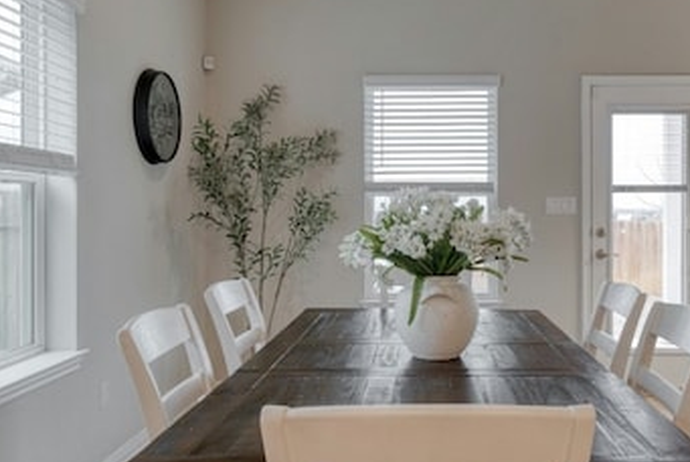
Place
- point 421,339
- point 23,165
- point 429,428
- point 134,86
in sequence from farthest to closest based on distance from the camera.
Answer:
point 134,86, point 23,165, point 421,339, point 429,428

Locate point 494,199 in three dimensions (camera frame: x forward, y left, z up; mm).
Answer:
(4288, -966, 202)

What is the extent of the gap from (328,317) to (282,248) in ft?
6.11

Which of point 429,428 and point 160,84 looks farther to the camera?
point 160,84

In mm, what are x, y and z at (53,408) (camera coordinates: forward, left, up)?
(2706, 1077, -660)

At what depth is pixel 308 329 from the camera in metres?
2.29

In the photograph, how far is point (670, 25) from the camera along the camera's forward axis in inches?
161

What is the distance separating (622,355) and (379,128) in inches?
104

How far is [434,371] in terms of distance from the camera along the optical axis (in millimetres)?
1686

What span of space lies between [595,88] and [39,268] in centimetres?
325

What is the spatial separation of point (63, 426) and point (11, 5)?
61.6 inches

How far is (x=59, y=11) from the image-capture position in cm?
275

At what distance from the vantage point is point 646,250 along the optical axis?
4170 millimetres

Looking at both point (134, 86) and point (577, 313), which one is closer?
point (134, 86)

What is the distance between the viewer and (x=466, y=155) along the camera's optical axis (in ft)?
14.1

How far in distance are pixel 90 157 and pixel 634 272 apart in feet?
10.5

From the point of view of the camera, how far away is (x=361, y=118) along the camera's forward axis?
435 centimetres

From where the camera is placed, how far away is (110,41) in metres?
3.16

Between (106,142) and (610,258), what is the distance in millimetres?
2959

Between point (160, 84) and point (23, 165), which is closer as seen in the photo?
point (23, 165)

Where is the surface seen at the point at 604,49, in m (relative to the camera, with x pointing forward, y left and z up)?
(4.15, -1.65, 1.15)

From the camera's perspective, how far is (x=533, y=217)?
4.23 m

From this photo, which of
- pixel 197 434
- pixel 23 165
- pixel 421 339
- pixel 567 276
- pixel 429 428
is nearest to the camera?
pixel 429 428
